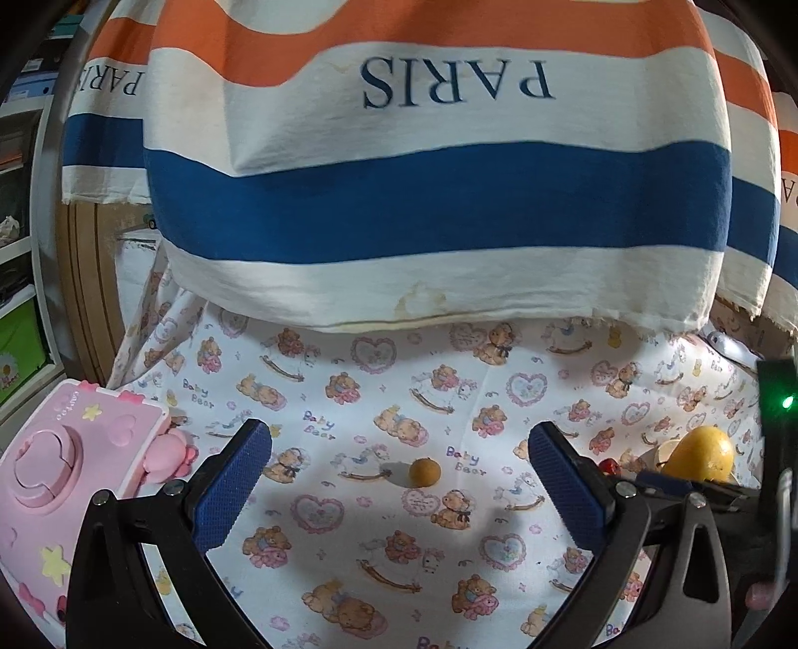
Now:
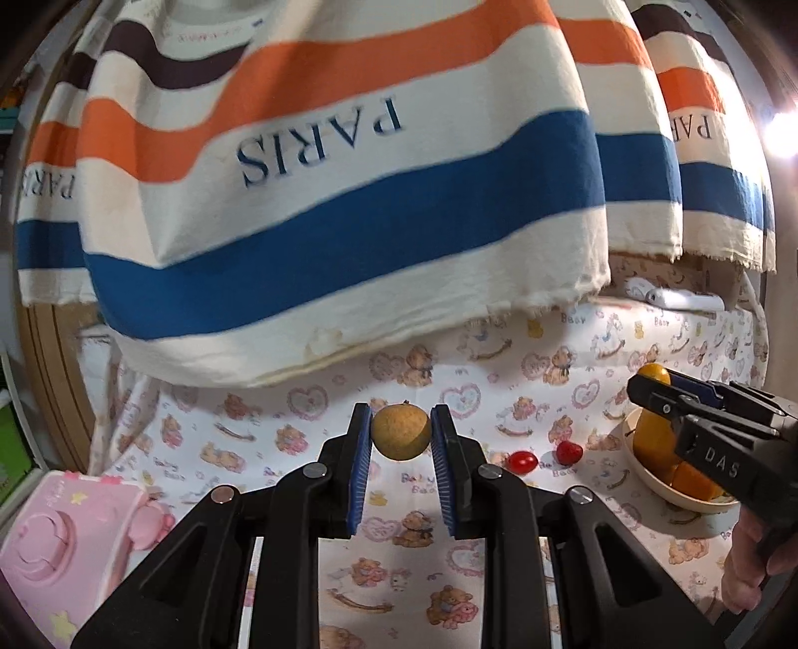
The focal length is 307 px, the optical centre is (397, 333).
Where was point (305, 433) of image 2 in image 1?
[361, 385]
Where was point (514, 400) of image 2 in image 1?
[575, 401]
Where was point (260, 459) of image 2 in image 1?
[303, 401]
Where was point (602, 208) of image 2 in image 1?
[722, 254]
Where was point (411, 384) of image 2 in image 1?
[485, 360]
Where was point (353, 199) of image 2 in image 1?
[487, 155]
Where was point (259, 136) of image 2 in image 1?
[389, 57]
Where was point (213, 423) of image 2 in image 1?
[260, 355]
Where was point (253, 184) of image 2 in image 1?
[373, 106]
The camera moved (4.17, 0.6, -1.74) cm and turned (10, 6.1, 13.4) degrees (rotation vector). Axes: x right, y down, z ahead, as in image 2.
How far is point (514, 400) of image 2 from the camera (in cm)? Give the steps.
Match in image 1: (575, 401)
Lens distortion: too large to triangulate
Estimated depth ≈ 25.8 cm
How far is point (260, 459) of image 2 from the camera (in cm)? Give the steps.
Match in image 1: (303, 401)
Lens distortion: too large to triangulate
Estimated depth ≈ 25.5 cm
